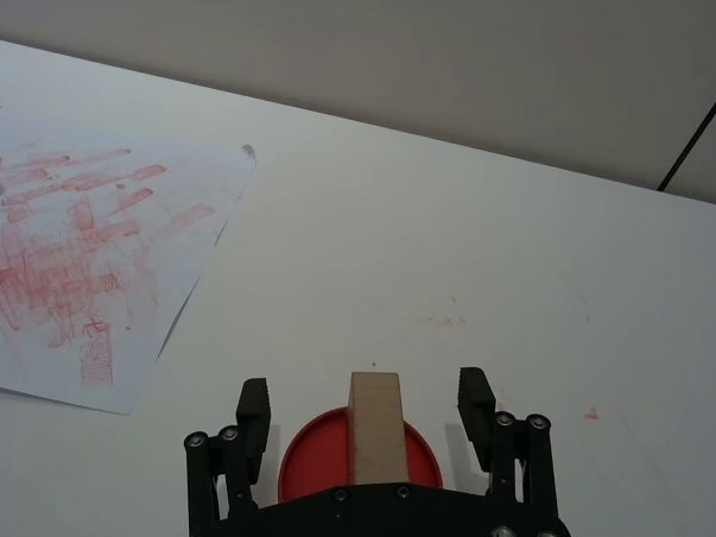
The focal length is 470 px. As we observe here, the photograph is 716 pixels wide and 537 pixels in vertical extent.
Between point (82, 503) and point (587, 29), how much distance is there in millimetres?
374

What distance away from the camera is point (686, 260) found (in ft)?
1.03

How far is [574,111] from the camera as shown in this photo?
13.48 inches

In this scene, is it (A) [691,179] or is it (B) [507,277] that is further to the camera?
(A) [691,179]

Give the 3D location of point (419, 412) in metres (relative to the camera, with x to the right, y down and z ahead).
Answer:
(0.028, 0.067, 0.216)

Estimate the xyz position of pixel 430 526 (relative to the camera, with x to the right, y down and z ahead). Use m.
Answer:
(0.016, 0.056, 0.102)

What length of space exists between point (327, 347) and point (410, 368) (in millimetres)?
43

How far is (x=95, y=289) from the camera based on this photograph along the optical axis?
0.24 meters

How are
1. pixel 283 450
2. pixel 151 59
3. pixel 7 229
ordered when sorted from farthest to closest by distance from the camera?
pixel 151 59 > pixel 7 229 > pixel 283 450

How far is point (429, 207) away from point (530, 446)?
0.672ft

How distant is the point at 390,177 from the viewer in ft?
1.13

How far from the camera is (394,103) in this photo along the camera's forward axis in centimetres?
37.7

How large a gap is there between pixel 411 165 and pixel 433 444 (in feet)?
0.71

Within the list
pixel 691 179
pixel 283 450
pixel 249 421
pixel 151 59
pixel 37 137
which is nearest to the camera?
pixel 249 421

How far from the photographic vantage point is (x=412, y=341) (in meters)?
0.24

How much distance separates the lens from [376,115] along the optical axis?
38.9cm

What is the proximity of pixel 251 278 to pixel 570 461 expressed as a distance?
183 millimetres

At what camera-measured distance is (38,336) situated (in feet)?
0.72

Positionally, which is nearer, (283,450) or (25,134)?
(283,450)

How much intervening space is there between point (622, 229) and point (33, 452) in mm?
363

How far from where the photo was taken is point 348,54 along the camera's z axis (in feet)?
1.17

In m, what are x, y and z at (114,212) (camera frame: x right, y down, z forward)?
(-0.151, -0.035, 0.285)

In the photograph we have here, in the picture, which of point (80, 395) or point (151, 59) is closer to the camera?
point (80, 395)
